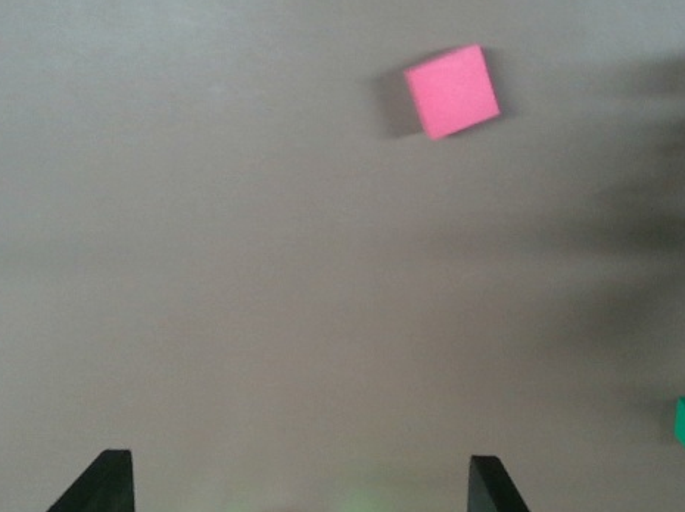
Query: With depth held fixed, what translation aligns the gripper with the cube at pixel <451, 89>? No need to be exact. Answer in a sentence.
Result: Adjust 10 cm to the right and 18 cm up.
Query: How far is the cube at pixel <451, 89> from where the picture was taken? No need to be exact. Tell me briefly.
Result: Depth: 47 cm.
